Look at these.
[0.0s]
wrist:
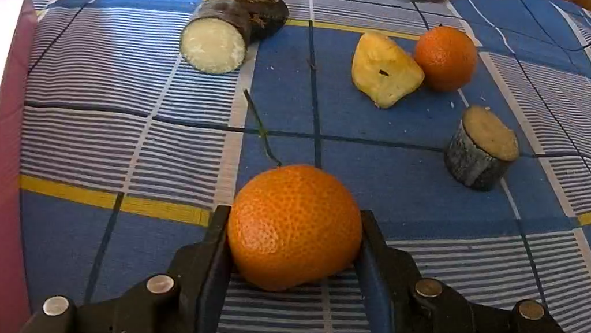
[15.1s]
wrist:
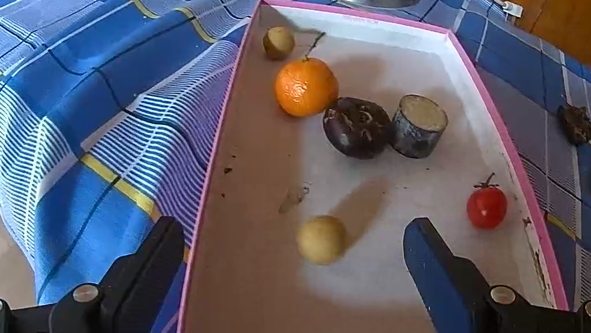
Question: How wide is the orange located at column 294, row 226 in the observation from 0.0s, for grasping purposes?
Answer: About 1.5 inches

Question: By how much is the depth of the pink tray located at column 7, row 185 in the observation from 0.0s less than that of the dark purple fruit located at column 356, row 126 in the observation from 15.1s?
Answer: 4.0 inches

